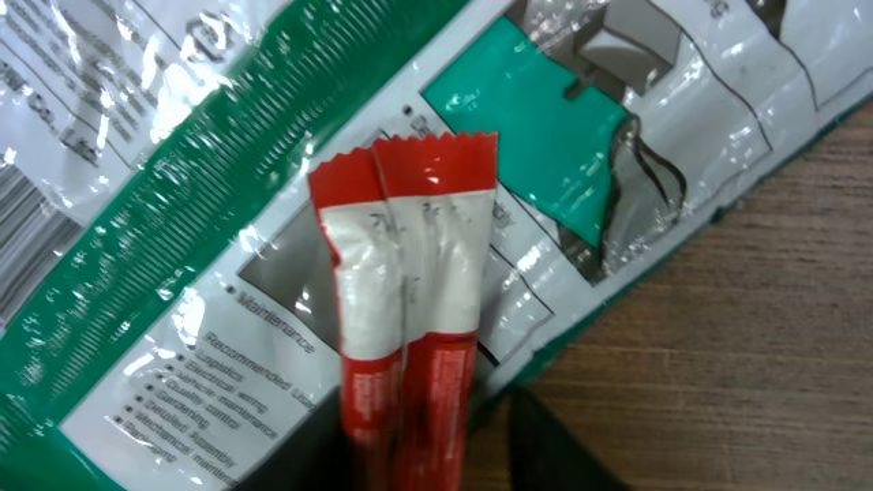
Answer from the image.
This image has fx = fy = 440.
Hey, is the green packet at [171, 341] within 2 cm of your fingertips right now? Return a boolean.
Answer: False
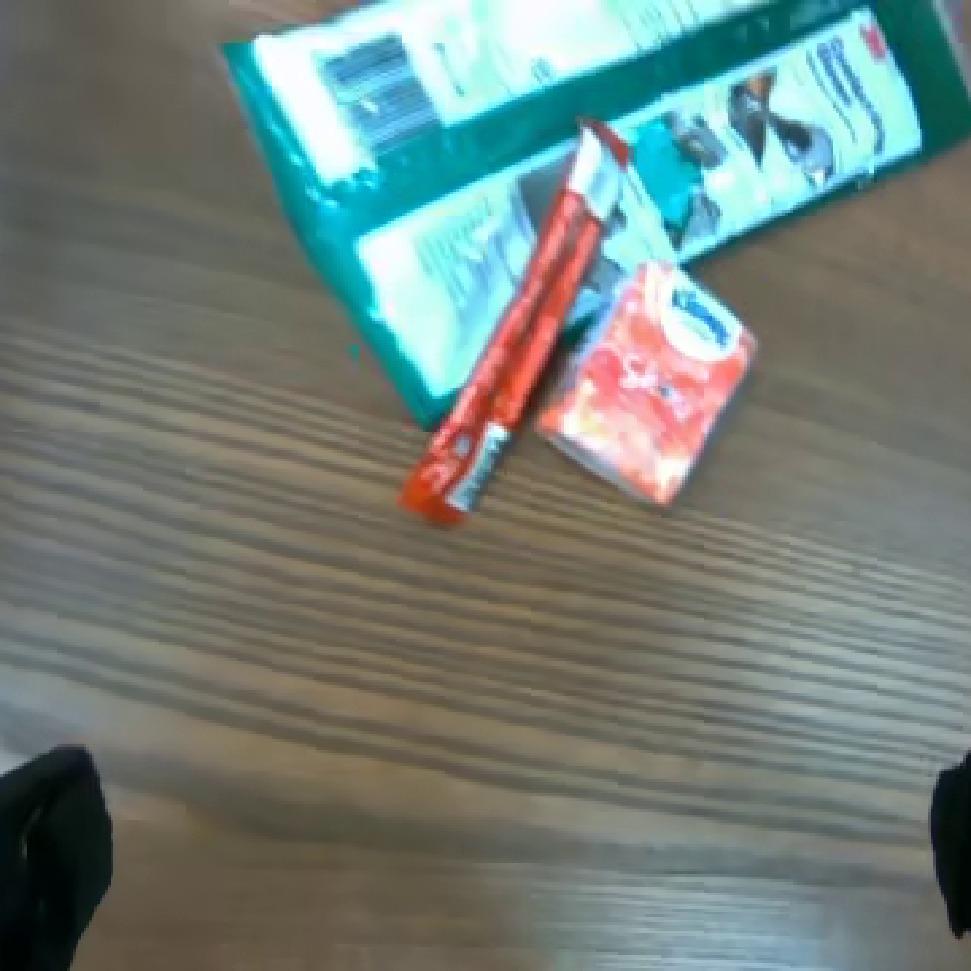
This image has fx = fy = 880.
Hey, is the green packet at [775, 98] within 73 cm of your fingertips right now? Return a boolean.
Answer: True
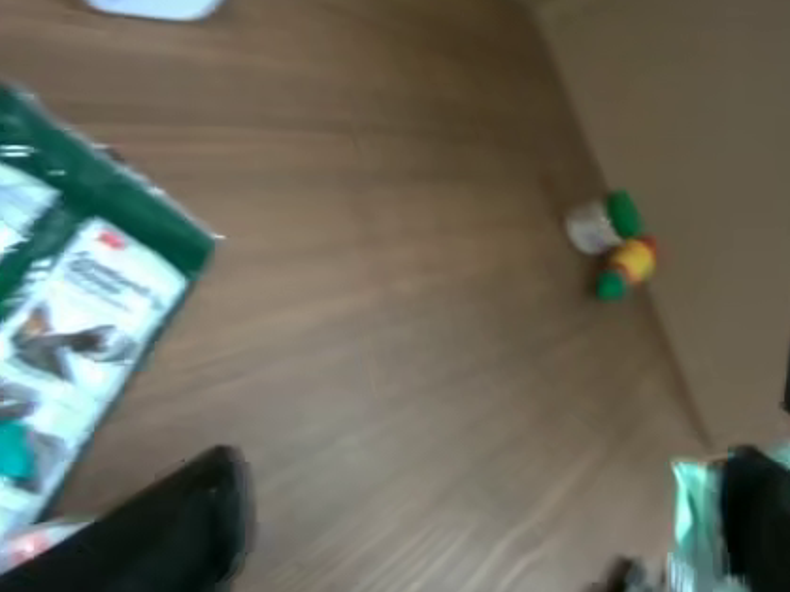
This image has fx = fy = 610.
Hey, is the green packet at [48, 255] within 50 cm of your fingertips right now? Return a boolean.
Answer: True
